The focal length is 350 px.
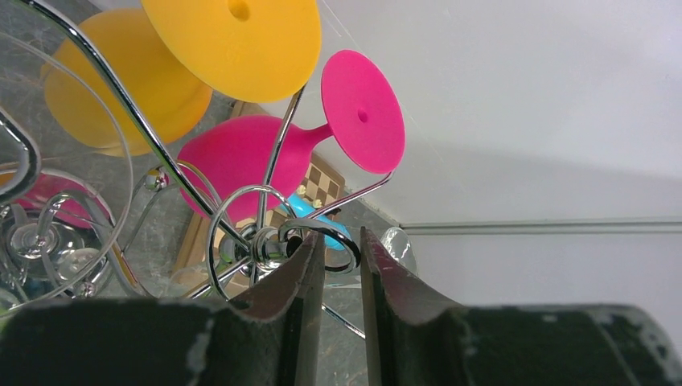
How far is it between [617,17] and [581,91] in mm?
110

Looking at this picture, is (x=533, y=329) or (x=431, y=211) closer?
(x=533, y=329)

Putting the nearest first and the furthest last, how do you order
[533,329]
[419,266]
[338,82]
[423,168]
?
[533,329]
[338,82]
[423,168]
[419,266]

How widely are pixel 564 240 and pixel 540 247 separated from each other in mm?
53

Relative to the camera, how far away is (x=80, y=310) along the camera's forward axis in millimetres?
33

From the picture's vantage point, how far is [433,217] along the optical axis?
0.954 m

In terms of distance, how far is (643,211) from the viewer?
714mm

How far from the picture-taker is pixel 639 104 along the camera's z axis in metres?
0.441

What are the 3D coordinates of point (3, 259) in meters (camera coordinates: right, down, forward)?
(-0.303, 0.057, 0.305)

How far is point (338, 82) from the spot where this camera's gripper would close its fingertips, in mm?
91

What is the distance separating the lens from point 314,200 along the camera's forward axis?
609 mm

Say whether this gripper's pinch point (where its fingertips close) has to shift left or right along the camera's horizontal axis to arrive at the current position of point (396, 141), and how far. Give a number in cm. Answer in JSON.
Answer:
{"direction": "right", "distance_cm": 3.4}

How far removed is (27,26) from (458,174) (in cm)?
65.5

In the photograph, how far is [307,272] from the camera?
0.098m

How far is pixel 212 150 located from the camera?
9.88 inches

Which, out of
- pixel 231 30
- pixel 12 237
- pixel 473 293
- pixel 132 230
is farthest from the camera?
pixel 473 293

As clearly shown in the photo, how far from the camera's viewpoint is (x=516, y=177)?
0.663 meters

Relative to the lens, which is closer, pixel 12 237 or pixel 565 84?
pixel 12 237

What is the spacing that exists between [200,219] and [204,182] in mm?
248

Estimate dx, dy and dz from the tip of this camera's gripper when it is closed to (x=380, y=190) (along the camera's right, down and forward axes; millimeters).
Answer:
(81, -27, 679)

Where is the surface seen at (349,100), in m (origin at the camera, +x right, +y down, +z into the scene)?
(0.001, -0.054, 0.199)

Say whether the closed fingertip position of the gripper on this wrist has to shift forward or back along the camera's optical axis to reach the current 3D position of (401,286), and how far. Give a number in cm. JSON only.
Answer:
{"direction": "back", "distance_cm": 6.2}

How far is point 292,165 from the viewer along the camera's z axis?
245mm

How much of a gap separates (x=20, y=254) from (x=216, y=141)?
229 mm

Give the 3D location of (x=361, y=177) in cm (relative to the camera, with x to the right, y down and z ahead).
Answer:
(3.2, -3.8, 76.6)

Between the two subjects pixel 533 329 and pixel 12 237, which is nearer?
pixel 533 329

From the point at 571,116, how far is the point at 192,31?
521 mm
